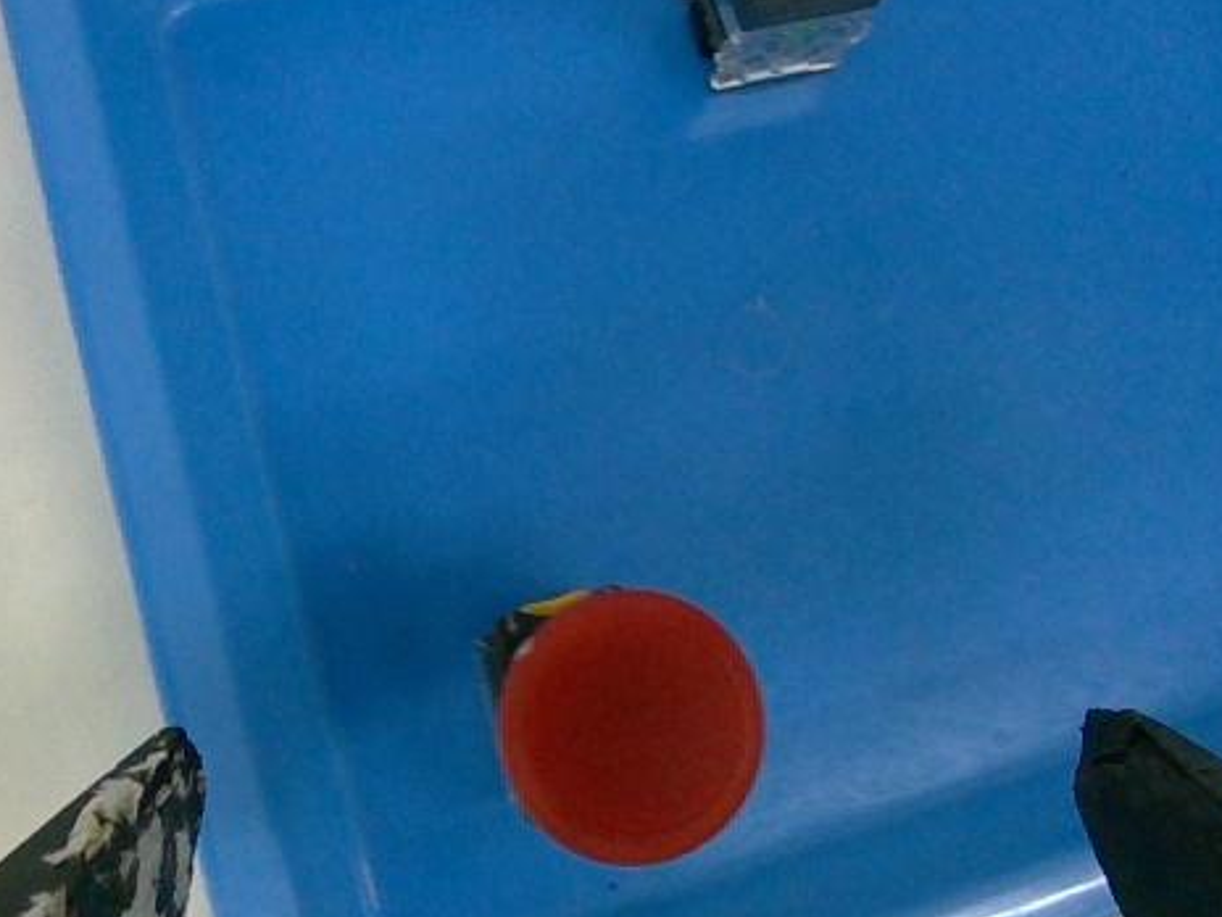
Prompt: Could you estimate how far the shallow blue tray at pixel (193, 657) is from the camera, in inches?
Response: Around 7.4 inches.

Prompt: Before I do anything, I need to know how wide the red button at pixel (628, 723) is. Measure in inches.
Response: About 1.5 inches.

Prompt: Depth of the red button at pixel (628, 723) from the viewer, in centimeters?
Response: I'd estimate 14.9 centimeters.

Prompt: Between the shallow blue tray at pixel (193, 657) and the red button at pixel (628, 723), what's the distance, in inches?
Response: 3.3 inches or so.

